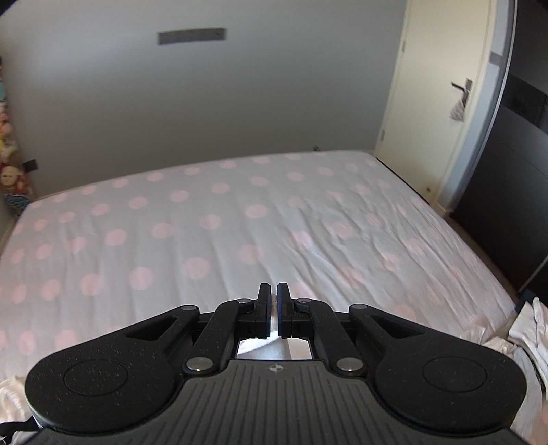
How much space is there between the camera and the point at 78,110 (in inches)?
45.60

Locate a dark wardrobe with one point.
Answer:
(513, 171)

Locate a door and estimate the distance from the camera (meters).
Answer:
(441, 103), 1.429 meters

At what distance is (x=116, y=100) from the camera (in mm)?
1244

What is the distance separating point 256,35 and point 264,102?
0.498 metres

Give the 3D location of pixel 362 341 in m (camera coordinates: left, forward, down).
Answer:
(-0.031, 0.080, 0.040)

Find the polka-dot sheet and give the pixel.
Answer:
(239,219)

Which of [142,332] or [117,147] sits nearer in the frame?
[142,332]

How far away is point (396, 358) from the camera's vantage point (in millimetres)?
58

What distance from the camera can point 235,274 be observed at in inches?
24.16

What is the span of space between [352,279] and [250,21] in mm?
1603

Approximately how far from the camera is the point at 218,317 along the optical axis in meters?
0.088

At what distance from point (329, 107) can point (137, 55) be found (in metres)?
1.458

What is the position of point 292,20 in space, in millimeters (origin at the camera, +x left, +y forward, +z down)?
(-114, 1278, -1394)

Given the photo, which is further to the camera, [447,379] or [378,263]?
[378,263]

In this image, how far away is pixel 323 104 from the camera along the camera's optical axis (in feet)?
5.868

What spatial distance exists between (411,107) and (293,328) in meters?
2.241

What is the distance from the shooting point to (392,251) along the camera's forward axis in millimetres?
713

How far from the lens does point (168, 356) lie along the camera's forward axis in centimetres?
6.5

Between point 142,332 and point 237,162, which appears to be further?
point 237,162
